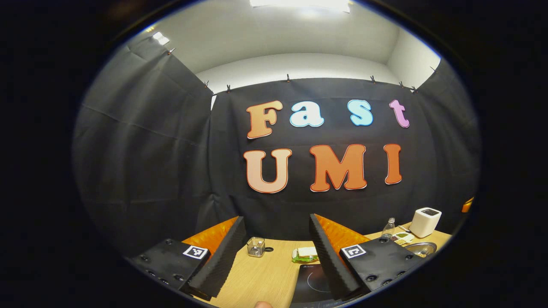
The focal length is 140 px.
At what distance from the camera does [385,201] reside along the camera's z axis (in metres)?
0.62

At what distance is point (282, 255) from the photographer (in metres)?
0.53

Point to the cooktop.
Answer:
(312,280)

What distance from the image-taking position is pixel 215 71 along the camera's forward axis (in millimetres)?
2653

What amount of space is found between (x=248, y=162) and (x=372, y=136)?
2.932 ft

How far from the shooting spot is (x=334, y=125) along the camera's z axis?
840mm

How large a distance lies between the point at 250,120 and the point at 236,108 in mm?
236

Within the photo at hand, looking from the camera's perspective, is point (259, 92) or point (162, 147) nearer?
point (162, 147)

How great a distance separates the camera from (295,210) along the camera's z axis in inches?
30.85

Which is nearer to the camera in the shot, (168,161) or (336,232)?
(336,232)

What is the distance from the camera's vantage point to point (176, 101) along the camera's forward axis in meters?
0.66

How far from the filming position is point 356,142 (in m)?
0.77

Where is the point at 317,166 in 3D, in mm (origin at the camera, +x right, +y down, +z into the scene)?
(266, 74, 800)

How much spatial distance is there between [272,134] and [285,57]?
262.7cm

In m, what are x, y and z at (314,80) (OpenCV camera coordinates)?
(0.352, -0.754, 1.004)

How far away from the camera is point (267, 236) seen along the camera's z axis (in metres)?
0.80

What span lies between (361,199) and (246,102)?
125.6 cm

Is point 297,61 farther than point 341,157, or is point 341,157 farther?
point 297,61
